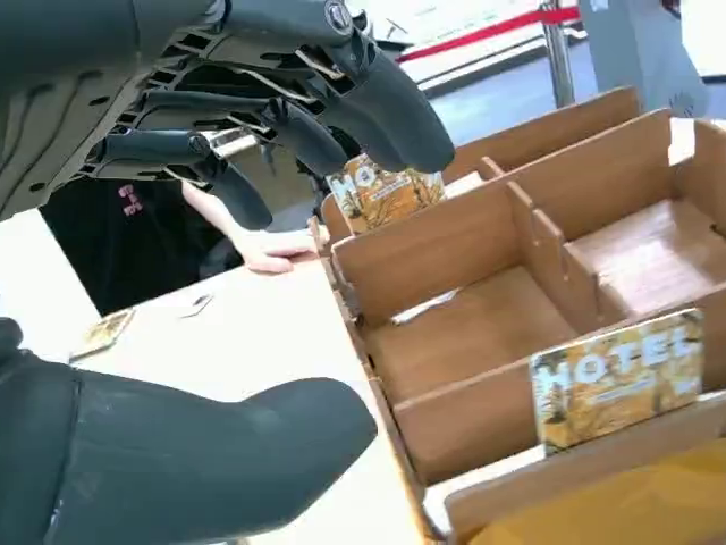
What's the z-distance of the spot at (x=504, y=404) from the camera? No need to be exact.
approximately 0.19 m
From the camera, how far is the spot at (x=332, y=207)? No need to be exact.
approximately 0.27 m
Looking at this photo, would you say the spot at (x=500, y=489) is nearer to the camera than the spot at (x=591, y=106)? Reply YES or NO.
YES
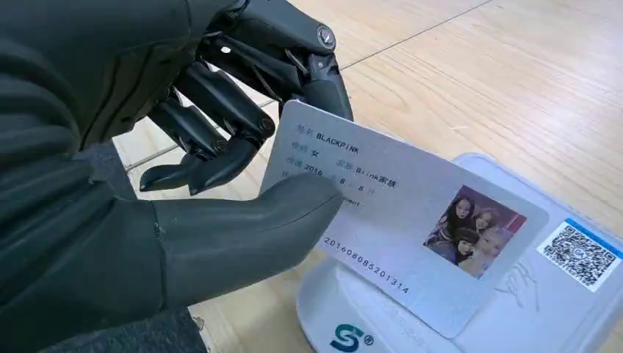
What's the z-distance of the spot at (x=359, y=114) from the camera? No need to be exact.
approximately 0.21 m
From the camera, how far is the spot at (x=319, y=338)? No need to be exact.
approximately 0.11 m
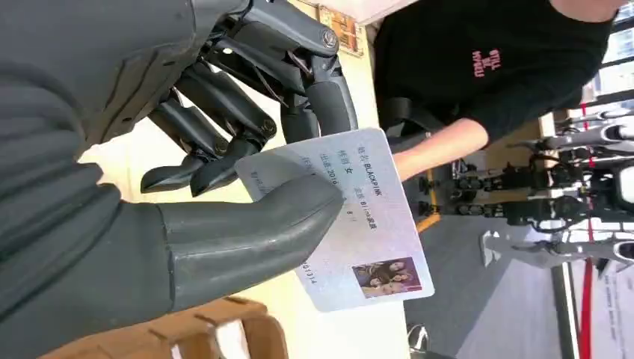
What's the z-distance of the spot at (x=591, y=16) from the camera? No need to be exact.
approximately 0.55 m
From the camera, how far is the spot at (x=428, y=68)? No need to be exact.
approximately 0.69 m
